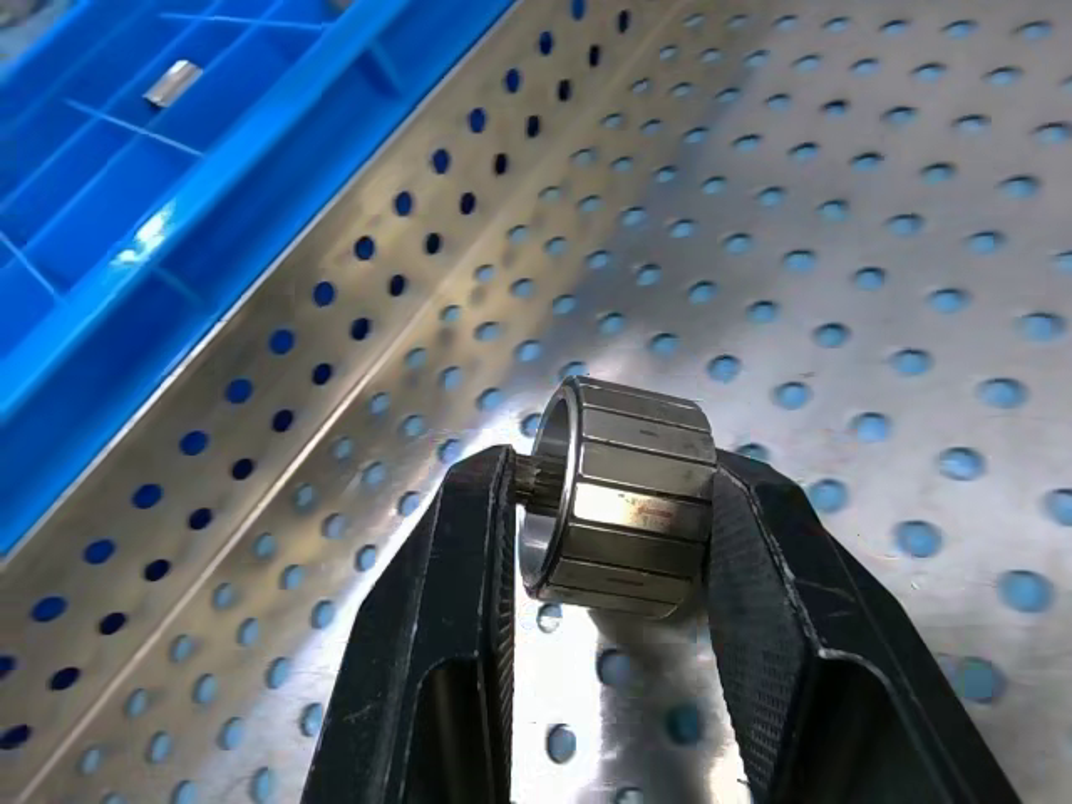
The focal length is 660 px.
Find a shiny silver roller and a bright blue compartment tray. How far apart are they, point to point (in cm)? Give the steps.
Shiny silver roller: at (615, 476), depth ≈ 9.2 cm
Bright blue compartment tray: at (255, 143), depth ≈ 13.8 cm
Difference in the image plane ≈ 9.6 cm
Depth difference = 13.8 - 9.2 = 4.6 cm
Straight-line distance = sqrt(difference in the image plane^2 + depth difference^2) = sqrt(9.6^2 + 4.6^2) = 10.6 cm
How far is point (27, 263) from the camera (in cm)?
21.2
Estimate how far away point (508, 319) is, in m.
0.18
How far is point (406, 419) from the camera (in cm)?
17.1
